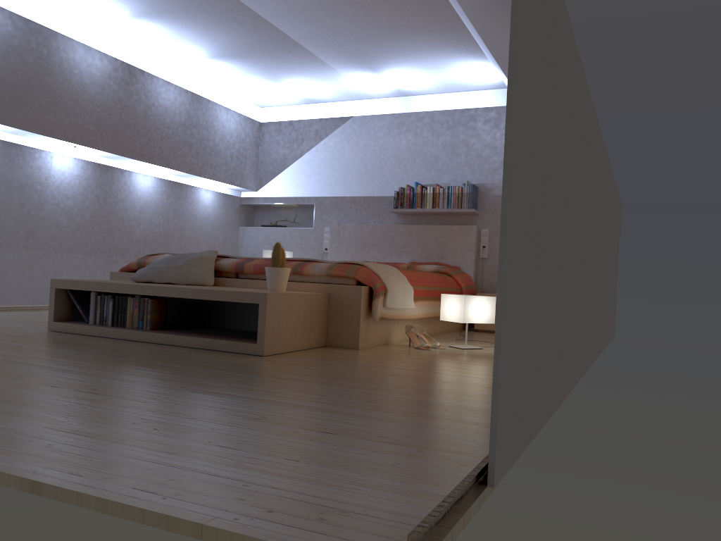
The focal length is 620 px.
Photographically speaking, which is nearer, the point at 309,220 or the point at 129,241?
the point at 129,241

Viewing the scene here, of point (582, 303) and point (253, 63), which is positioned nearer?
point (582, 303)

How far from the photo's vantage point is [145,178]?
611 cm

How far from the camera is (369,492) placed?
1164mm

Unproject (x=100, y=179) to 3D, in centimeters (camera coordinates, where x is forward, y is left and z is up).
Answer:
(561, 234, 81)

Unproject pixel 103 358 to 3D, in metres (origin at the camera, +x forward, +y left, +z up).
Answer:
(2.68, 1.10, -0.38)

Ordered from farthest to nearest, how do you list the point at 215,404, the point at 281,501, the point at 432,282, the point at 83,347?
the point at 432,282
the point at 83,347
the point at 215,404
the point at 281,501

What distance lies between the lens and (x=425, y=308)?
4.33 m

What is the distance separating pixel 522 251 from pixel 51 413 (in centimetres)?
128

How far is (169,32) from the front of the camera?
5255 millimetres

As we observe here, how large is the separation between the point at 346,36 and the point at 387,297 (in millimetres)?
2552

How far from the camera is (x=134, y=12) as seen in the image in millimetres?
4869

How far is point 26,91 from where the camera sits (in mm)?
4675

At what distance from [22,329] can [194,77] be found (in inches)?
141

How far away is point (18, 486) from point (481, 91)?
19.5 feet

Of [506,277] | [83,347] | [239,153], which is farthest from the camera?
[239,153]

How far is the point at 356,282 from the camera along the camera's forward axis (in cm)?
369

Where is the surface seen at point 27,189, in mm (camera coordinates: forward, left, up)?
(4967, 2646, 641)

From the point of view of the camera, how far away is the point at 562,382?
2198 millimetres

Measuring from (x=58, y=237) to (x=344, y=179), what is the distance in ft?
9.90

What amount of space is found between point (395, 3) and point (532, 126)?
3.43m

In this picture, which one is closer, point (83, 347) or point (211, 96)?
point (83, 347)

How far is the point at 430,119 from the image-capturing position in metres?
6.58
